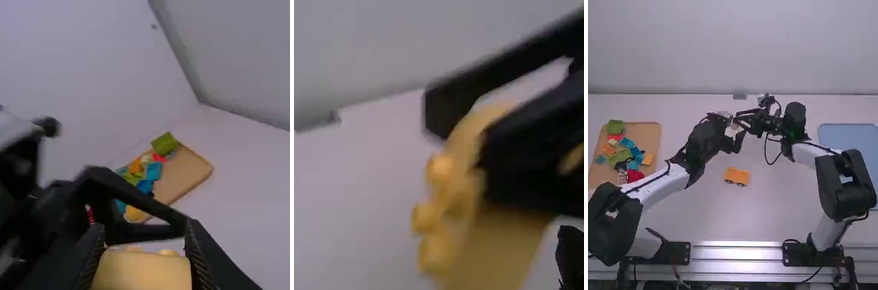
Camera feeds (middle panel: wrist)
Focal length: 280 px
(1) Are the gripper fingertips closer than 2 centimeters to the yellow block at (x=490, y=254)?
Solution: No.
